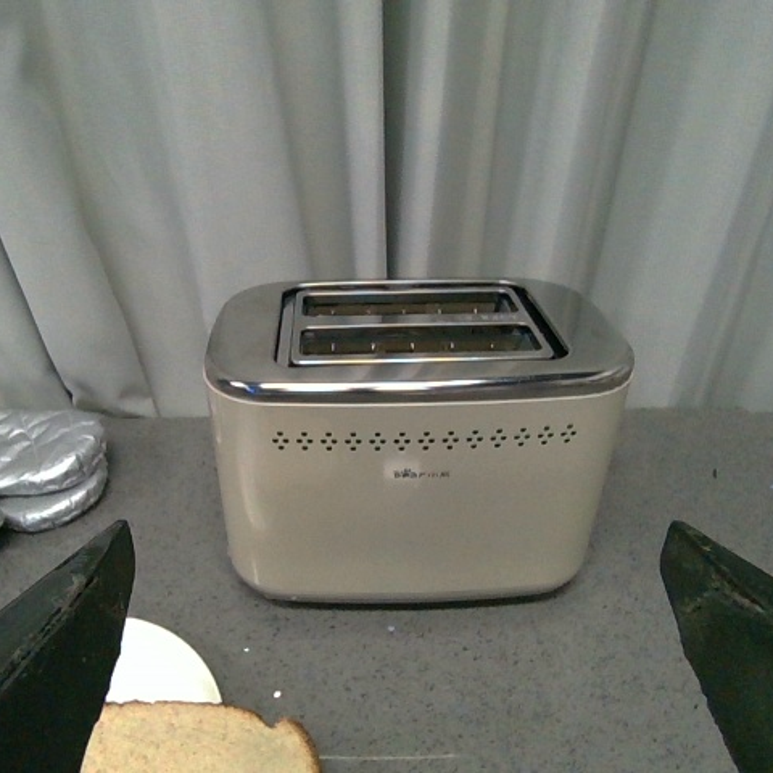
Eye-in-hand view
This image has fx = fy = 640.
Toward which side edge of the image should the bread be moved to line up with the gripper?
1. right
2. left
1
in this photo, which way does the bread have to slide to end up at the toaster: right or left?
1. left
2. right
2
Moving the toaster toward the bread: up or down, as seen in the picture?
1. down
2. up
1
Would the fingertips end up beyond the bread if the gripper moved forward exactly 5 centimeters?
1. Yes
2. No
2
